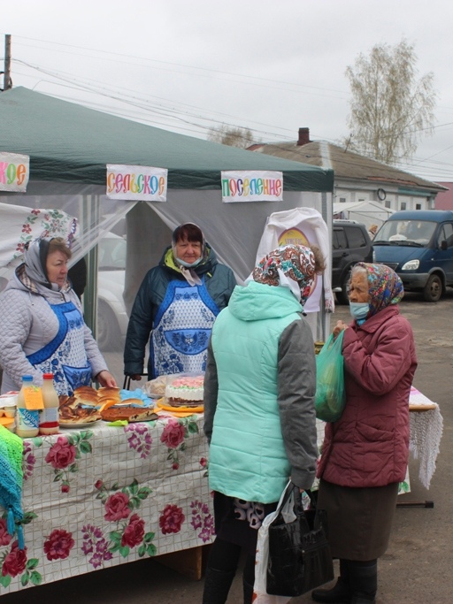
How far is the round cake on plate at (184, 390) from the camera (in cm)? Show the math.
Opposite edges: (164, 390), (203, 390)
Real size: about 21.1 cm
Size in the image = 203 - 164 = 39 px
Focal length: about 780 px
Depth = focal length * real size / size in the image = 780 * 21.1 / 39 = 422.0 cm
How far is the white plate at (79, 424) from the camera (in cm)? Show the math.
Opposite edges: (59, 421), (101, 421)
Real size: about 19.7 cm
Size in the image = 101 - 59 = 42 px
Depth = focal length * real size / size in the image = 780 * 19.7 / 42 = 365.9 cm
